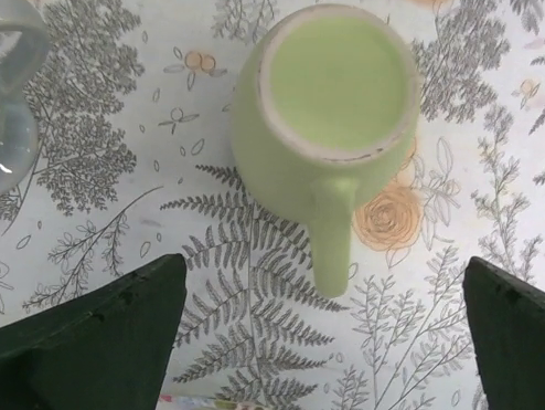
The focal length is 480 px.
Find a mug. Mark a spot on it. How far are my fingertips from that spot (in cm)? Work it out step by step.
Where the fingertips would meet: at (321, 267), depth ≈ 14.9 cm
Mug: at (328, 86), depth ≈ 16.1 cm
Forward = object depth - fingertip depth = 16.1 - 14.9 = 1.2 cm
Right of the fingertips ≈ 0.2 cm
Down from the fingertips ≈ -6.0 cm
Distance = sqrt(forward^2 + right^2 + down^2) = sqrt(1.2^2 + 0.2^2 + (-6.0)^2) = 6.1 cm
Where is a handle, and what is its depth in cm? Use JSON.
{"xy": [334, 190], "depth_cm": 16.7}
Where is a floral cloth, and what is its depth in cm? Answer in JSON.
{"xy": [159, 6], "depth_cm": 25.9}
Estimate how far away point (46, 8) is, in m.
0.251
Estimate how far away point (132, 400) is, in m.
0.109
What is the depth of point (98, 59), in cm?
25.1
